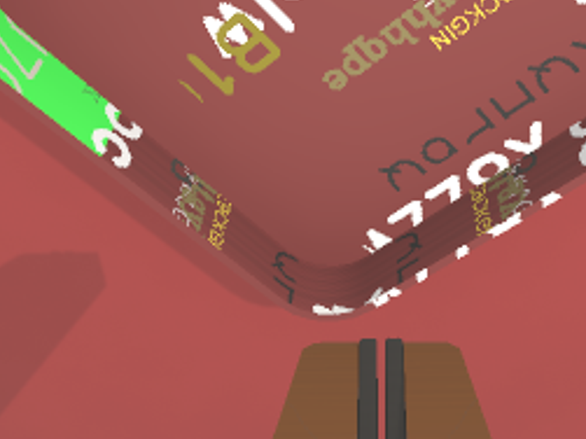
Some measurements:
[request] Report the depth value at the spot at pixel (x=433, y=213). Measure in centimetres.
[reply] About 19.7 cm.
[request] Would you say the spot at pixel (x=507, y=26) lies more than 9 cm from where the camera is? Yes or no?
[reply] Yes.
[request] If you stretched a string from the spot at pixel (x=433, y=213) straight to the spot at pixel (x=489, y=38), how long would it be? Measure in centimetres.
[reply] About 4.7 cm.
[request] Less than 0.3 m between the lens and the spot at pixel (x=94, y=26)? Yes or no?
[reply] Yes.
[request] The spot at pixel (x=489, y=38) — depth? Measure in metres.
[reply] About 0.167 m.
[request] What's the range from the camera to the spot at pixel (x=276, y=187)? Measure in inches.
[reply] About 7.7 in.
